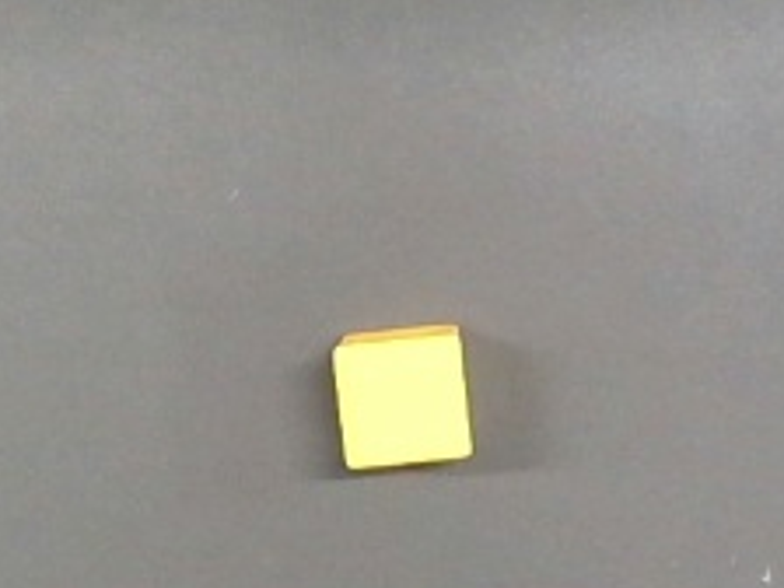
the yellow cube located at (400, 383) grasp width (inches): 2.0
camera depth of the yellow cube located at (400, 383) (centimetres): 53.6
